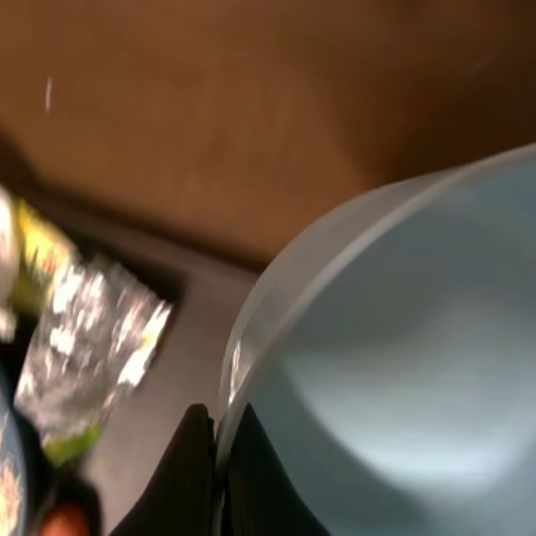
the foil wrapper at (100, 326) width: 6.3 centimetres.
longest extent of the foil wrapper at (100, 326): 9.9 centimetres.
